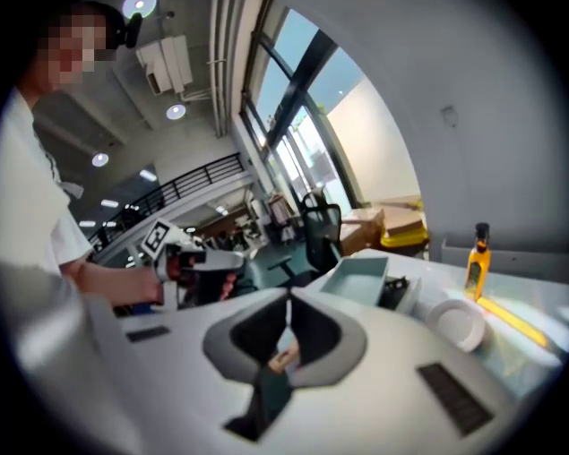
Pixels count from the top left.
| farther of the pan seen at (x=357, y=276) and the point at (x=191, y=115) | the point at (x=191, y=115) |
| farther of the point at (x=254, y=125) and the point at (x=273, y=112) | the point at (x=254, y=125) |
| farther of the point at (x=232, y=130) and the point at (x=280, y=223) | the point at (x=232, y=130) |
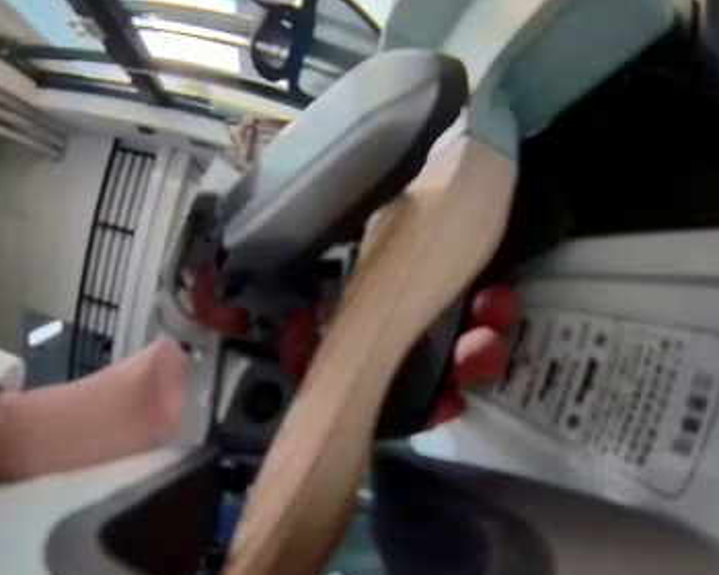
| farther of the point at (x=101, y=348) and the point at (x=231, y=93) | the point at (x=101, y=348) |
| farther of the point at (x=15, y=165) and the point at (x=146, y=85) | the point at (x=15, y=165) |
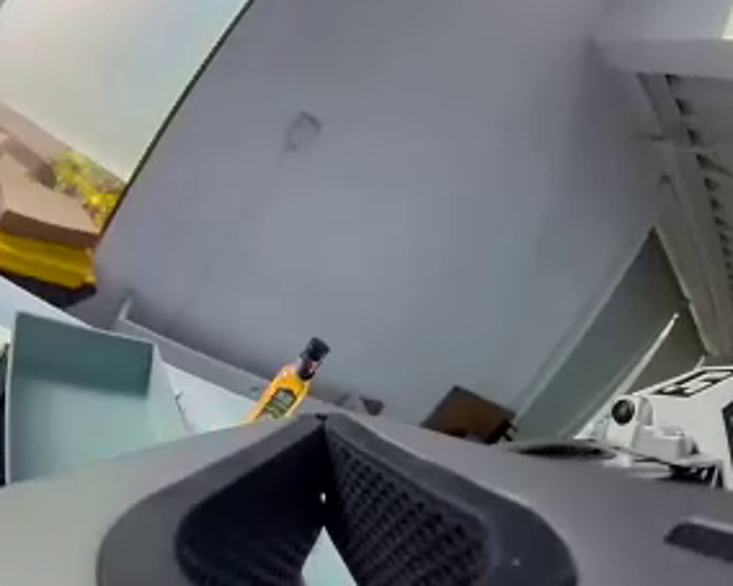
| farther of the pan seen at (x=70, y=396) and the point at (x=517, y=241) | the point at (x=517, y=241) |
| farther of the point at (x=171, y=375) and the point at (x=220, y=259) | the point at (x=220, y=259) |
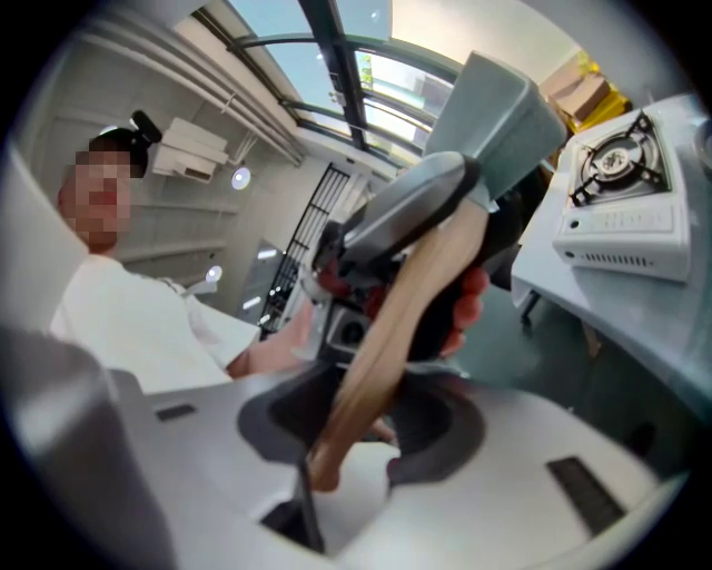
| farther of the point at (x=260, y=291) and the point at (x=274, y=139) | the point at (x=260, y=291) |
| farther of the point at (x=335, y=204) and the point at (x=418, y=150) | the point at (x=335, y=204) |
